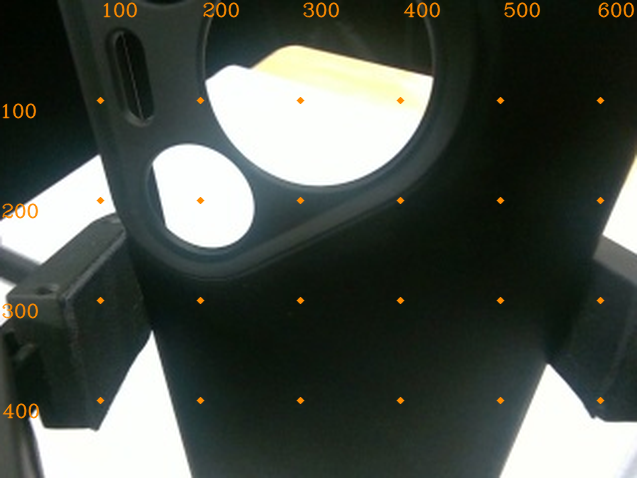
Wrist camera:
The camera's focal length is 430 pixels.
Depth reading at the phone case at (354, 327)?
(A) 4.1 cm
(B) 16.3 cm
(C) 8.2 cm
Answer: C
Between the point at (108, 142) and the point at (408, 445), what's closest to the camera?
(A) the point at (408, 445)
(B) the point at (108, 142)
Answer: B
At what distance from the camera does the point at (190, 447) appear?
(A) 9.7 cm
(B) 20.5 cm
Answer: A
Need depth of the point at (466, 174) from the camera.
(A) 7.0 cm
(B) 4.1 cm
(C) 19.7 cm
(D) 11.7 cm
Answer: A
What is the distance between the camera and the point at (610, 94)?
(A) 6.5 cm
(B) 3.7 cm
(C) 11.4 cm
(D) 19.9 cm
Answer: A
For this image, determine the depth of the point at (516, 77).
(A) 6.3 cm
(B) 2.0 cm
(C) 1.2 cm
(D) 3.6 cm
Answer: A
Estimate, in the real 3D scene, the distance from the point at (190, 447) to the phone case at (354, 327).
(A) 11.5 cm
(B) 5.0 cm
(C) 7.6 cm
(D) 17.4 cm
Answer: B
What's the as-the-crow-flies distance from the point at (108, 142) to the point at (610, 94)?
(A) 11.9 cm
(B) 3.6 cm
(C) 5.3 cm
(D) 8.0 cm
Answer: D
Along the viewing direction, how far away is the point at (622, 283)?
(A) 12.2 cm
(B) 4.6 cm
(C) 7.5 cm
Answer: C
